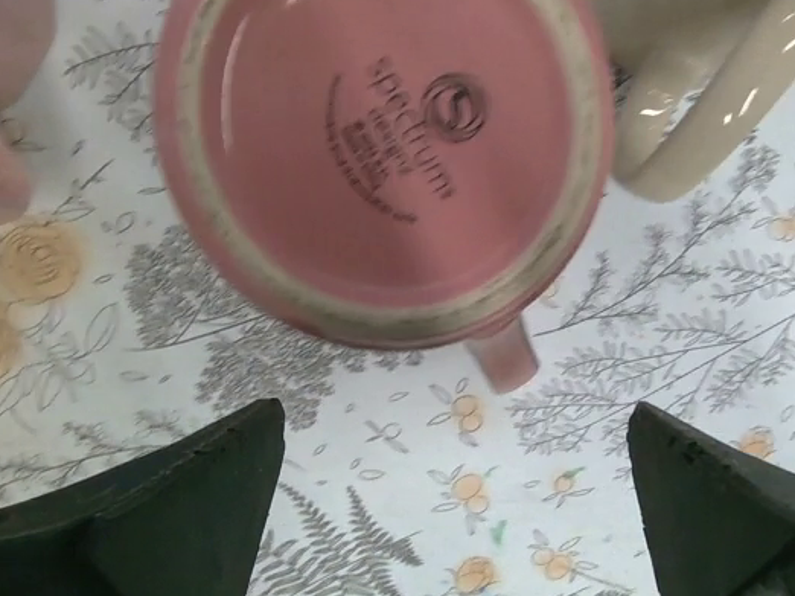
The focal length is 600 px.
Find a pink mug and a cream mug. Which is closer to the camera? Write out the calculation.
Pink mug: at (384, 136), depth ≈ 10.8 cm
Cream mug: at (742, 26), depth ≈ 15.5 cm
Comparison: 10.8 < 15.5
Answer: pink mug
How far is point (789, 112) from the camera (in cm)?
23.5
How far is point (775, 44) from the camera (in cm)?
13.9
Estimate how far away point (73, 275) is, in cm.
21.0
